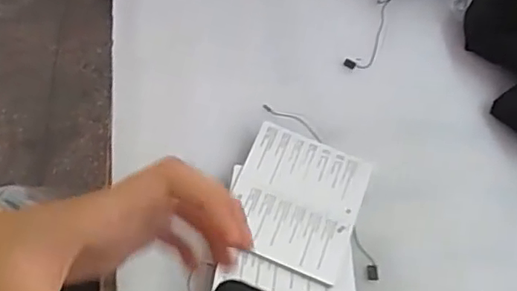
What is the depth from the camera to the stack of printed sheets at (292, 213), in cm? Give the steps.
Edge pixels: (238, 174), (355, 223)
Actual size parallel to the image plane ≈ 9.3 cm
Apparent size = √((355 − 238)² + (223 − 174)²) = 127 px
Focal length ≈ 590 px
Distance = focal length × actual size ÷ apparent size = 590 × 9.3 ÷ 127 = 43.2 cm
